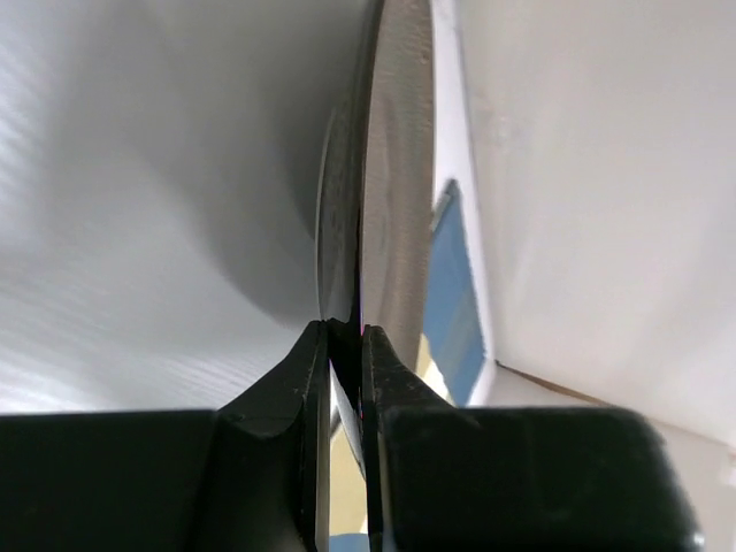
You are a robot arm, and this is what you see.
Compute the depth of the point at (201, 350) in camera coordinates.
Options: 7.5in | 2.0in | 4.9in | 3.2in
7.5in
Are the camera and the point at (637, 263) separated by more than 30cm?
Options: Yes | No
Yes
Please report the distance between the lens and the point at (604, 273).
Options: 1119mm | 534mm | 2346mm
534mm
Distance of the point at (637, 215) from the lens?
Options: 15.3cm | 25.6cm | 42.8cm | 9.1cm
42.8cm
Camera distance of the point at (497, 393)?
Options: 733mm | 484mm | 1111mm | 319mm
1111mm
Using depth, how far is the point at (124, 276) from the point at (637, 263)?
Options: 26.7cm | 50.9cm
50.9cm
